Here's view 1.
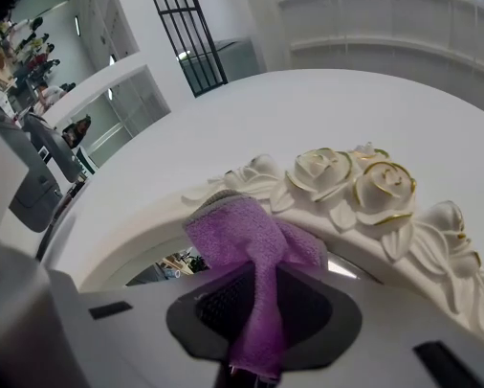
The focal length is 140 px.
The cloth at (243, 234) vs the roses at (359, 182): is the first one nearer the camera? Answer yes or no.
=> No
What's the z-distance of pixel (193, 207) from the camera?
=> 0.154 metres
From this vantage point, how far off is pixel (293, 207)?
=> 0.108 metres
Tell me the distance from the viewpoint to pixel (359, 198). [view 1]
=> 0.077 metres
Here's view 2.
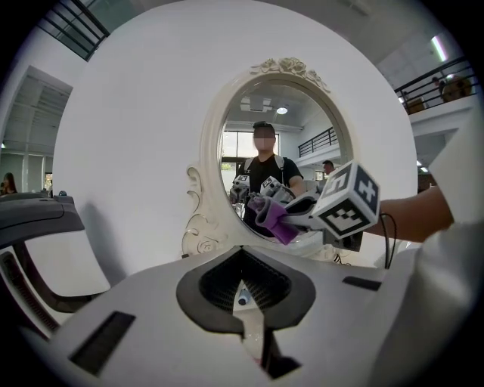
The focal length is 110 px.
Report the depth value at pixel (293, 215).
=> 0.227 metres
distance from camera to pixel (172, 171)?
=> 0.288 metres
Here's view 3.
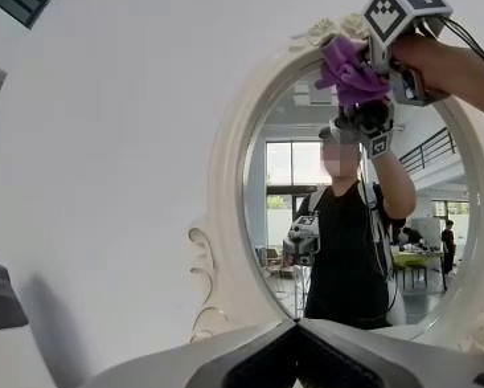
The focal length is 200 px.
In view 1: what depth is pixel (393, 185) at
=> 0.060 metres
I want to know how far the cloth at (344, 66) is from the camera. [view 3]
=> 0.305 metres
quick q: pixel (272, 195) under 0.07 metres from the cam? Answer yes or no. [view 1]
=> No
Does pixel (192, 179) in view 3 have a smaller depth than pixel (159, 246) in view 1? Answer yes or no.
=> No
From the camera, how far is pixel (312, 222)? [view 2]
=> 0.175 metres
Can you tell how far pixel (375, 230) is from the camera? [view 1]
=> 0.067 metres
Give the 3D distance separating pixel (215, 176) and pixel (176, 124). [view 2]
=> 0.202 metres
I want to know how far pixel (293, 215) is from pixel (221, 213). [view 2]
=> 0.177 metres
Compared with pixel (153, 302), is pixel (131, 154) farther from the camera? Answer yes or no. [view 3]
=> Yes
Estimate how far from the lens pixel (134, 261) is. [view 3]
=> 0.352 metres
